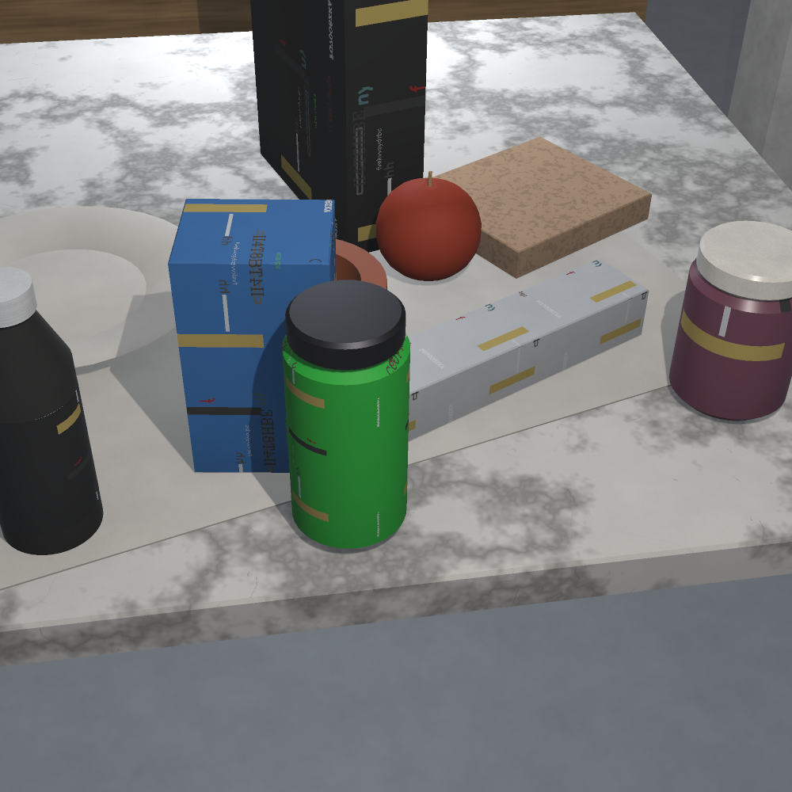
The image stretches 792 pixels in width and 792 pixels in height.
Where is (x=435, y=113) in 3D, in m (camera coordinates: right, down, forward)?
(0.033, -0.241, 1.003)

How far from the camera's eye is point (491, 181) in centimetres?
86.1

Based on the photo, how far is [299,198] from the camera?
878 millimetres

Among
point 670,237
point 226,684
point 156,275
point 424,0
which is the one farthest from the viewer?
point 226,684

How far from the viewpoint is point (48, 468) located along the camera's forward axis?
0.560 metres

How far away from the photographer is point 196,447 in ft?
2.068

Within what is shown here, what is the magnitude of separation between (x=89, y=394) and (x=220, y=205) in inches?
6.41

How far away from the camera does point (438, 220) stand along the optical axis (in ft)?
2.462

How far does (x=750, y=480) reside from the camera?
64.3 cm

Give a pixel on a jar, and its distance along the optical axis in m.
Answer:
(347, 412), 0.535 m

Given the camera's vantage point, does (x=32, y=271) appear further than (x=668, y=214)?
No

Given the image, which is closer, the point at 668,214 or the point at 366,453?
the point at 366,453

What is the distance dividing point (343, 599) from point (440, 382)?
139 mm

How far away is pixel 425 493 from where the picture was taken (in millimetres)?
632

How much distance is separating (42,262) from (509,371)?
0.337 m

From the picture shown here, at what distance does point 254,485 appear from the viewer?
0.634 metres

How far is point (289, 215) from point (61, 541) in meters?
0.200

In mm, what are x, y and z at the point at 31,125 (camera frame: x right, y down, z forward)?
(-303, -225, 977)
